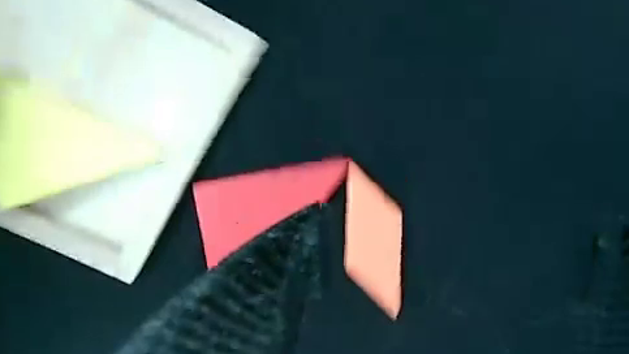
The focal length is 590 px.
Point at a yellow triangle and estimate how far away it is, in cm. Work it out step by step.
Position in the image: (43, 147)
Edge pixels: (35, 201), (80, 108)
Span in pixels = √((80 − 35)² + (201 − 108)²) = 103 px
True span ≈ 4.3 cm
Depth = focal length × true span / span in pixels = 590 × 4.3 / 103 = 24.6 cm
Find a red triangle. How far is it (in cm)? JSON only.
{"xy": [237, 206], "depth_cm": 26.1}
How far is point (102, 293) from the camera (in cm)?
25.9
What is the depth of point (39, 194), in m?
0.25
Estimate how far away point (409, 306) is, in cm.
28.2
